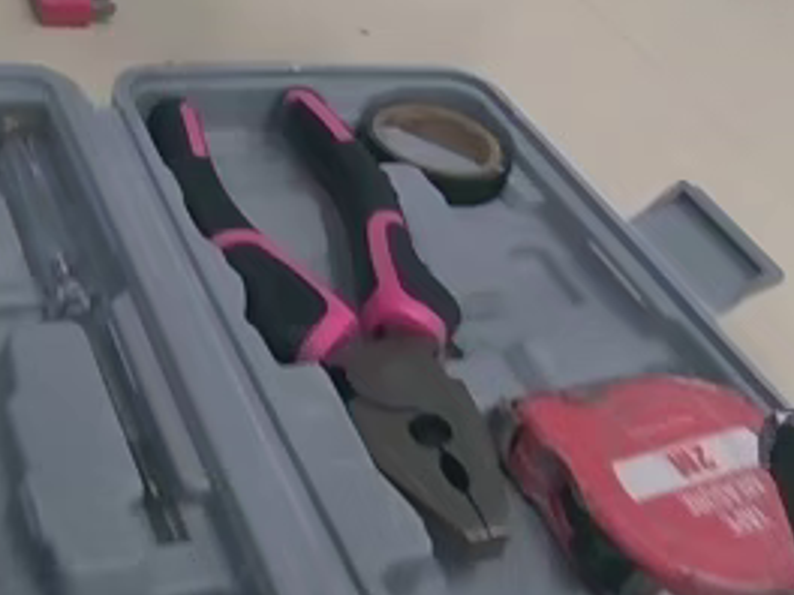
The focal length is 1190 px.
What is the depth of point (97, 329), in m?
0.24
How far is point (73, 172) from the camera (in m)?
0.28
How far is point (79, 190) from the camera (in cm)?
27.0
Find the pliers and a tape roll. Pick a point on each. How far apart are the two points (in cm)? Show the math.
Pliers: pixel (419, 422), depth ≈ 23.8 cm
Tape roll: pixel (446, 142), depth ≈ 33.5 cm
Offset in the image plane ≈ 7.3 cm
Depth offset = 33.5 - 23.8 = 9.7 cm
Straight-line distance = √(offset in the image plane² + depth offset²) = √(7.3² + 9.7²) = 12.1 cm
